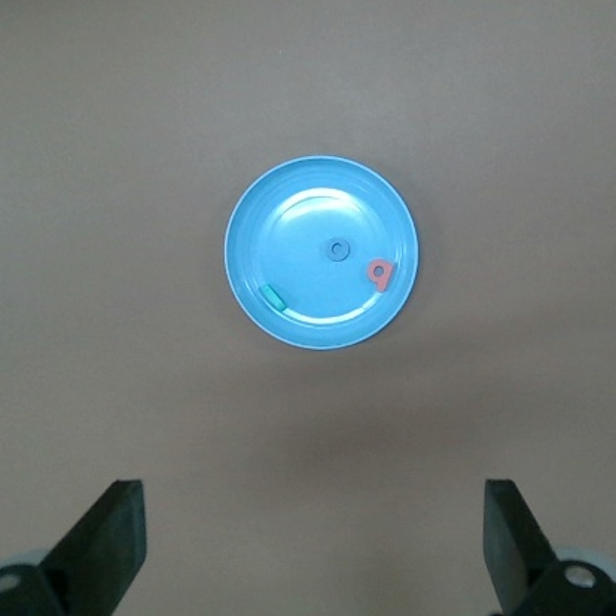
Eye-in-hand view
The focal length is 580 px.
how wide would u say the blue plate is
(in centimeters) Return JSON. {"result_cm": 19.6}
